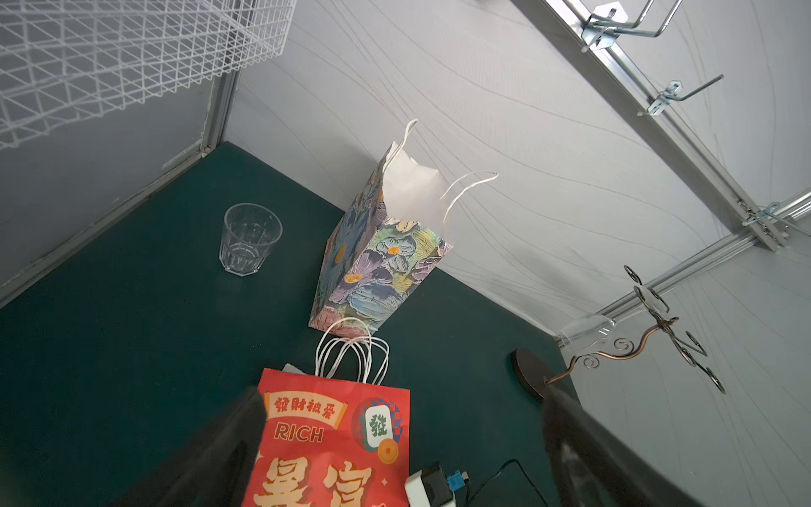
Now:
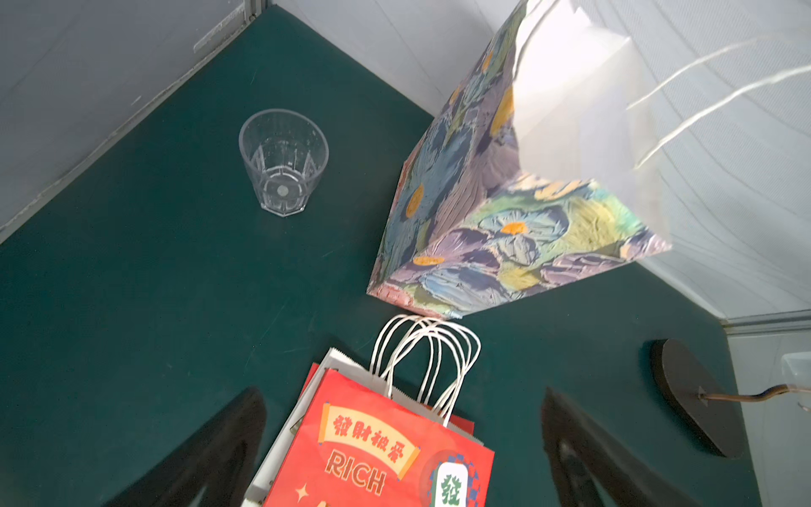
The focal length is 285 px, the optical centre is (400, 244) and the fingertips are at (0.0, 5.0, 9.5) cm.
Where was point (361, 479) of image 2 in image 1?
[304, 436]
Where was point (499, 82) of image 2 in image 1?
[378, 187]
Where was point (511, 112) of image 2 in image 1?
[382, 196]
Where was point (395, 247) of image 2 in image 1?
[330, 284]
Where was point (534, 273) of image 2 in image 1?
[409, 277]
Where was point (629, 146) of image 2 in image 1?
[440, 213]
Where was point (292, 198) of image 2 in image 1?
[249, 264]
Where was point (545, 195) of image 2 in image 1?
[401, 228]
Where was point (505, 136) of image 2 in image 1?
[381, 205]
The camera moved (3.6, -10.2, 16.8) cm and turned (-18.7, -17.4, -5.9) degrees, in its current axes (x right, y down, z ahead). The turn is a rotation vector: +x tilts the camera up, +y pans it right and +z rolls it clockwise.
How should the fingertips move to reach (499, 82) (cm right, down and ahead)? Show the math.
Match in image 1: (378, 187)
Lens distortion: small, but non-square pixels can throw off triangulation
Estimated depth ≈ 18.4 cm
Right of the camera ≈ 6.4 cm
Down from the camera ≈ -9.9 cm
Offset = (right, down, depth) - fingertips = (6.4, -9.9, 18.4) - (0.0, 5.0, 9.5) = (6.4, -14.9, 8.9) cm
Is that point where the fingertips would close? no
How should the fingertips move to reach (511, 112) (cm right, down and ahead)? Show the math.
Match in image 1: (382, 196)
Lens distortion: small
Without the rotation = (382, 196) rotated by (18.7, 17.4, 5.9) degrees = (485, 90)
Parallax in x = 485 - 511 = -26 px
Pixels from centre = 485 - 400 = 85 px
Depth = (focal length · move right - pixels from centre · move ahead) / parallax = (285 · 3.6 - 85 · 16.8) / (-26) = (1026 - 1428) / (-26) = -402 / (-26) = 15.5 cm
Right of the camera ≈ 6.0 cm
Down from the camera ≈ -6.7 cm
Offset = (right, down, depth) - fingertips = (6.0, -6.7, 15.5) - (0.0, 5.0, 9.5) = (6.0, -11.7, 6.0) cm
Is that point where the fingertips would close? no
